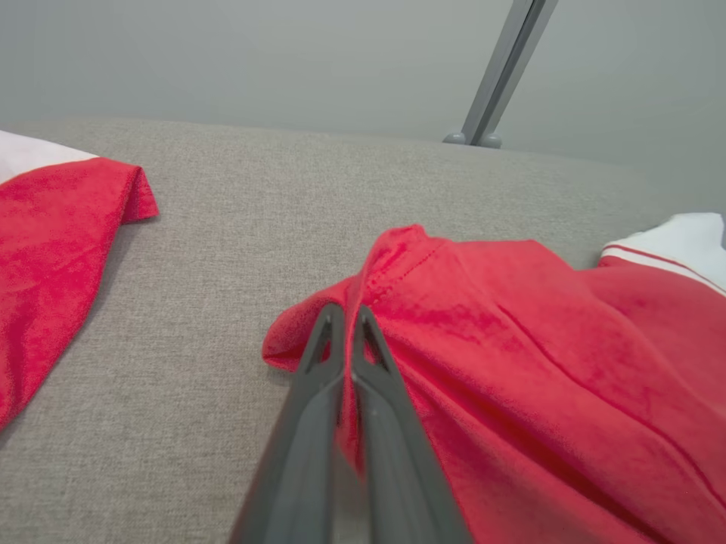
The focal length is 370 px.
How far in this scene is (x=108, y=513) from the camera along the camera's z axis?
0.418 feet

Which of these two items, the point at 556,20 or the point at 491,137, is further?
the point at 491,137

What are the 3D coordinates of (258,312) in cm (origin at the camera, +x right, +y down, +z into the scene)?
(-5.4, 2.1, 19.1)

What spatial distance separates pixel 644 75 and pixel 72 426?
33.37 inches

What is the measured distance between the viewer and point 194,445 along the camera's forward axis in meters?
0.146

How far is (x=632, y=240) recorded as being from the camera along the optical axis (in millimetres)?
262

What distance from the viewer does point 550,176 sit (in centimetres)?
35.7

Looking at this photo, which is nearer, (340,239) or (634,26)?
(340,239)

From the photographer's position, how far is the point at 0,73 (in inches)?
19.15

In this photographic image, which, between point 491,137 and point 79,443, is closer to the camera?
point 79,443

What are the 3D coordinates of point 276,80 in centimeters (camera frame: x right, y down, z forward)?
(-12.7, -28.1, 55.2)

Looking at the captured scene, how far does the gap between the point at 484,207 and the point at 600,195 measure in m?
0.133

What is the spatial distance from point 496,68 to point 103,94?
0.587 meters

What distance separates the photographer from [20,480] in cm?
12.8

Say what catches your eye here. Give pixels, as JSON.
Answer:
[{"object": "red garment", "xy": [551, 363]}]

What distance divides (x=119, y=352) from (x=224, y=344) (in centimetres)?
4.6

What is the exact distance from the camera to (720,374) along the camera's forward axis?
0.195 meters

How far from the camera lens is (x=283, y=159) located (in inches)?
11.82
